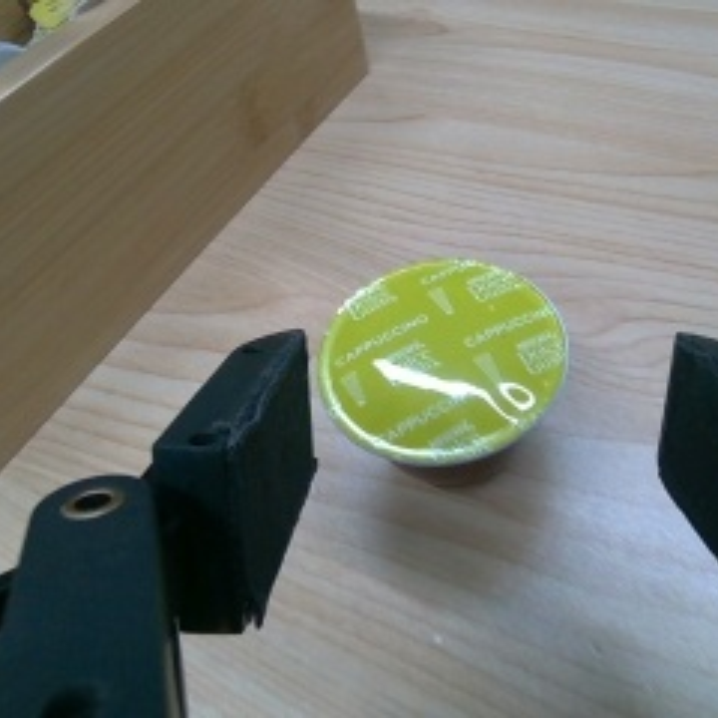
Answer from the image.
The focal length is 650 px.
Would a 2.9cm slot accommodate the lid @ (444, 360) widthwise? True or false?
false

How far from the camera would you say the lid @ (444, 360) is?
13.6cm

